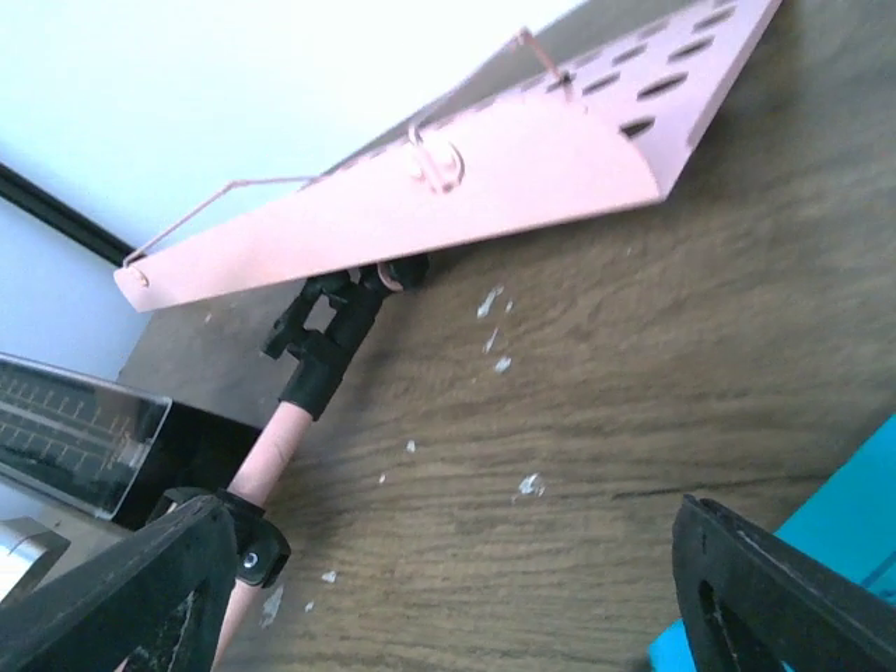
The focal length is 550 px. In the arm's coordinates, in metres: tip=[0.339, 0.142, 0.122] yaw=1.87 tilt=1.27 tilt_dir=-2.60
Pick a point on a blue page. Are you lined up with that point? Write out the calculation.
Blue page: pixel (844, 525)
Spot straight below the gripper: (677, 651)
Error right in the image ≈ 0.052 m
Error up in the image ≈ 0.024 m
Image right, in the arm's axes = (cos(yaw), sin(yaw)) = (cos(1.87), sin(1.87)) = (-0.295, 0.956)
Image up, in the arm's axes = (-sin(yaw), cos(yaw)) = (-0.956, -0.295)
Move = error right * image right + error up * image up = 0.052 * (-0.295, 0.956) + 0.024 * (-0.956, -0.295) = (-0.038, 0.043) m
Target = tip + move = (0.339, 0.142) + (-0.038, 0.043) = (0.301, 0.185) m
Distance to move = sqrt((-0.038)^2 + 0.043^2) = 0.057 m
Lined up (within 0.02 m)? 0.057 >= 0.02, so no
